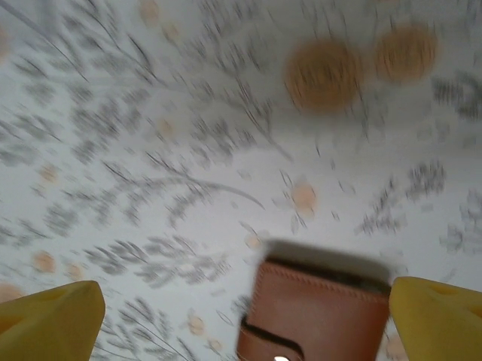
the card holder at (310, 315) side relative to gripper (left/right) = Right.
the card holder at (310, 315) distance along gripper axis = 0.044 m.
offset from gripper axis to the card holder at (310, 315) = 0.036 m to the right / 0.063 m down.
